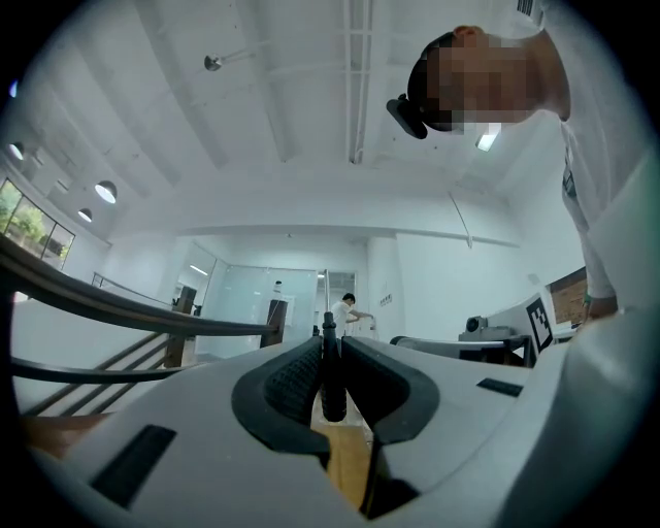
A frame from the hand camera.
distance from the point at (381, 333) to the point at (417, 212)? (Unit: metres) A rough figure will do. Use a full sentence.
In the real scene, the point at (381, 333) and the point at (417, 212) are separated by 1.90 metres, point to point.
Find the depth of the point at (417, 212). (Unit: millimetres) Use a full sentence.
The camera sees the point at (417, 212) at a depth of 2006 millimetres.
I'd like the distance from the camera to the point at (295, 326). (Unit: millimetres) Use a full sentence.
From where the picture was taken, the point at (295, 326) is about 3464 millimetres away.
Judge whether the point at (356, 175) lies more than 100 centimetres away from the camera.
Yes
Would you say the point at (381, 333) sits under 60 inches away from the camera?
No
